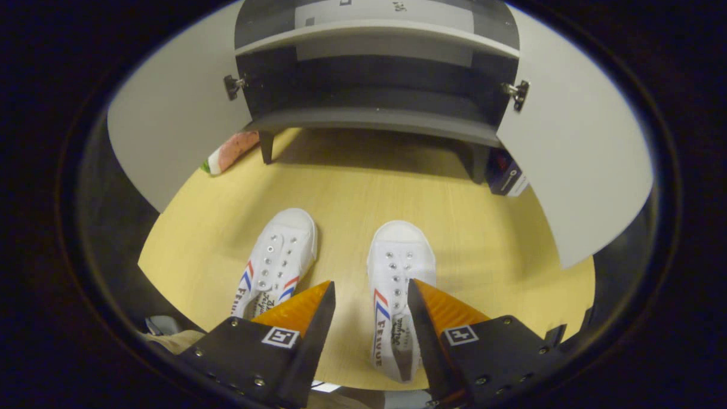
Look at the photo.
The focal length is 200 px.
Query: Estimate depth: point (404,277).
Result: 193 mm.
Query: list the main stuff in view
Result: two shoes, open cabinet, gripper fingers, small dark box, pinkish-red item
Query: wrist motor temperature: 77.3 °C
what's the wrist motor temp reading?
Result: 77.3 °C
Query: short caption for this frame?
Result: Gripper over white sneakers by an open cabinet
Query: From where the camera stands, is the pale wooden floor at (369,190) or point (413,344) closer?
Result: Point (413,344).
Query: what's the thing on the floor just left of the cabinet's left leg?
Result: It's a pinkish-red item with a white and green end, partly behind the open door.
